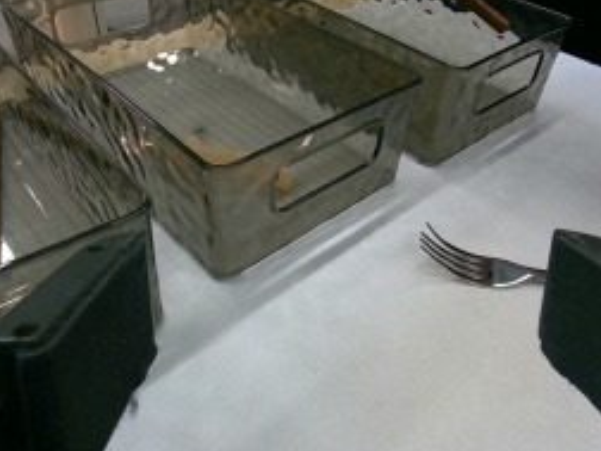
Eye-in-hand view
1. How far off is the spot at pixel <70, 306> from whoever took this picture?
7.1 cm
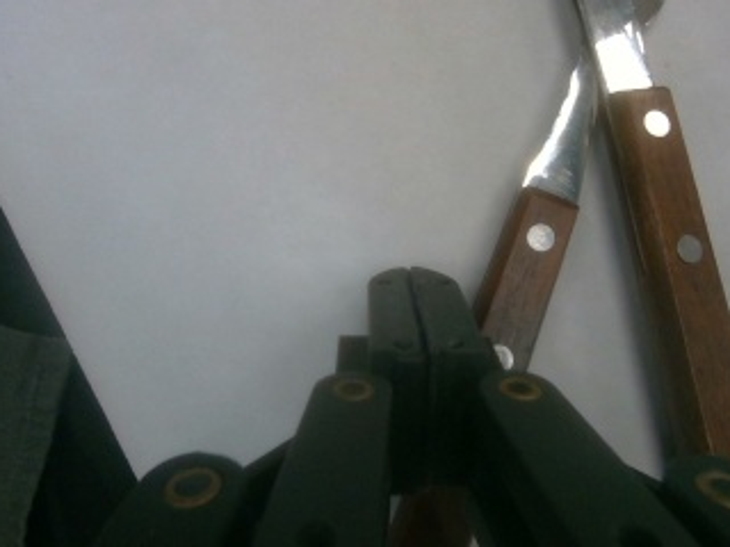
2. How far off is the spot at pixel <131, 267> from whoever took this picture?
11.6 cm
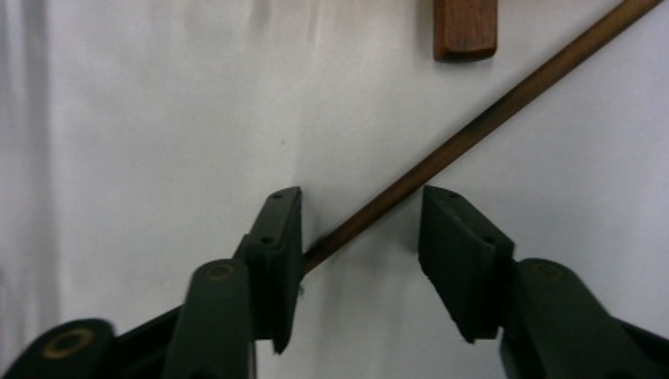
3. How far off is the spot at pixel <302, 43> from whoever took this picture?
10.2 cm
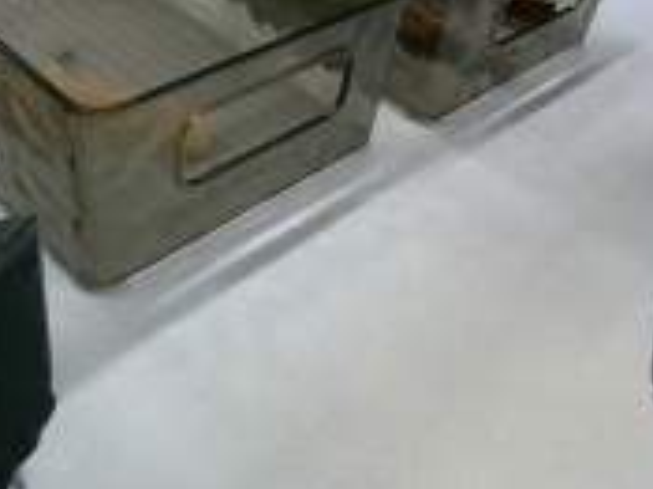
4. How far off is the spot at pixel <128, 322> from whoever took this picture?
26.8 cm
